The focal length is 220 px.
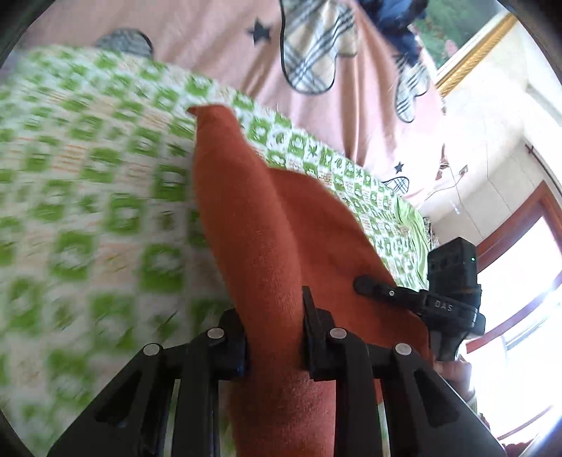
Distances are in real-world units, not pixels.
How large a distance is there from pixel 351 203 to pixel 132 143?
0.398m

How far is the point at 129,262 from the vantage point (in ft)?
0.466

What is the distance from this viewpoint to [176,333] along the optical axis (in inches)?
5.46

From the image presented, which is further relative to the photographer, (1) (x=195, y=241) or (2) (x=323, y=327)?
(1) (x=195, y=241)

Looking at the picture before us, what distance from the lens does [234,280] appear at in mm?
104

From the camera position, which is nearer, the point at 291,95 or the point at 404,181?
the point at 291,95

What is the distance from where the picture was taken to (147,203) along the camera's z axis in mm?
178

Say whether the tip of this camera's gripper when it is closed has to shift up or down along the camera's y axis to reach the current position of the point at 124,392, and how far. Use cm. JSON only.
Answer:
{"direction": "down", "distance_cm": 1.8}

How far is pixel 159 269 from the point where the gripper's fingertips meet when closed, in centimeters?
9.8

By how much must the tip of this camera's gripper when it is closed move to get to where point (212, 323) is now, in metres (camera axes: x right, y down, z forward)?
(-0.051, 0.036, 0.030)

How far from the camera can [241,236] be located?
112mm

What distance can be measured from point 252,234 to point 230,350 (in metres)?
0.059

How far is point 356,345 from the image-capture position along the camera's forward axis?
0.073 m

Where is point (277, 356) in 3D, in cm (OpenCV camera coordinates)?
(0.1, 5.1, 8.2)

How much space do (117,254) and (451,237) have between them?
2.147 m

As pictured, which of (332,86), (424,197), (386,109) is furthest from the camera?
(424,197)

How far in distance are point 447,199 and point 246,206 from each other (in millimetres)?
1793

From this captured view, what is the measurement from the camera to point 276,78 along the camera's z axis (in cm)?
29.8

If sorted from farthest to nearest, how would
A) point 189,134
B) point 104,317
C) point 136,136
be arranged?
point 189,134
point 136,136
point 104,317

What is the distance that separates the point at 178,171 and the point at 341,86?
34.4 centimetres

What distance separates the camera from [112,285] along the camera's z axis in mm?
124

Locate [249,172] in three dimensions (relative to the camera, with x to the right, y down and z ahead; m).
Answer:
(-0.017, -0.041, 0.136)

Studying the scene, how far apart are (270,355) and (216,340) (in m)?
0.025

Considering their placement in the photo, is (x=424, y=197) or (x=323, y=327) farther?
(x=424, y=197)

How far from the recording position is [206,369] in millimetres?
59

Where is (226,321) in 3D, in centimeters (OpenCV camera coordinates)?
(-2.3, 3.9, 9.1)

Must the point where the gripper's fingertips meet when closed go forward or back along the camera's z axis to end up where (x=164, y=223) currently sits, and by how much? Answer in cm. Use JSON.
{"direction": "forward", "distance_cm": 5.0}
